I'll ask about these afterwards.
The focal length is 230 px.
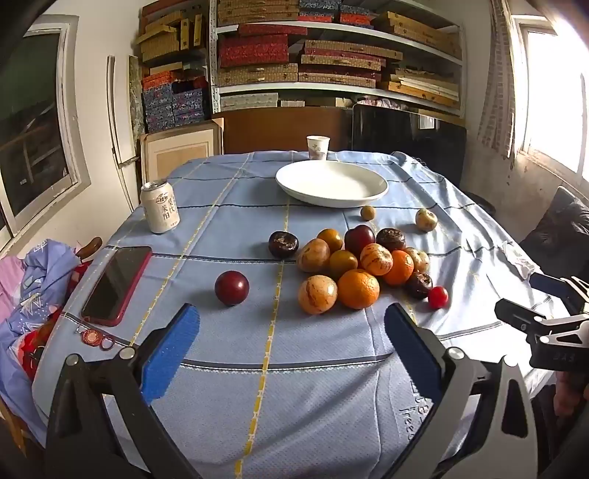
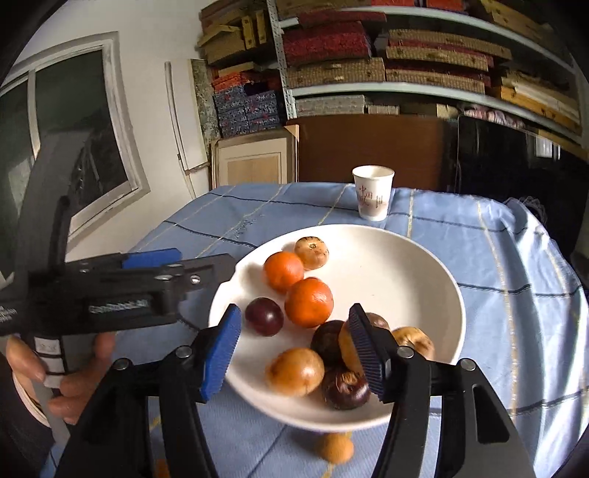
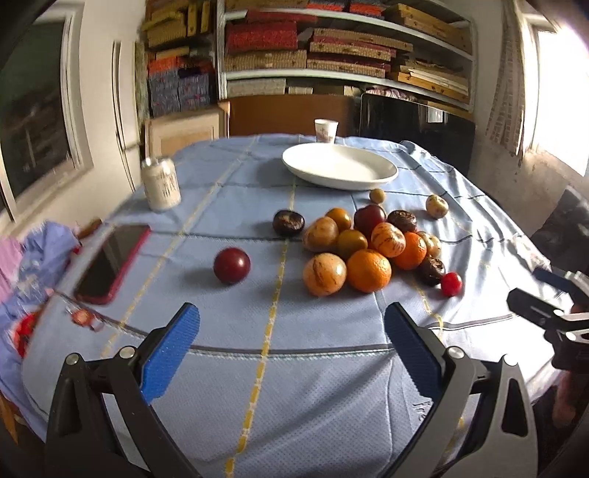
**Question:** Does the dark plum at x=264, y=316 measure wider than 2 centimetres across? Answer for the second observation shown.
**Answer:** Yes

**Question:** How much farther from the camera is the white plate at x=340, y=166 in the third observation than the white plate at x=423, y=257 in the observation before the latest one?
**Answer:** 27.1 centimetres

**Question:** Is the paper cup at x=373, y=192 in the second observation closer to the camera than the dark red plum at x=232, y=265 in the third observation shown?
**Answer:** No

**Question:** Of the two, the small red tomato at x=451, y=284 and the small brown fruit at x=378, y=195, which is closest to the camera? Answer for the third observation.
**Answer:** The small red tomato

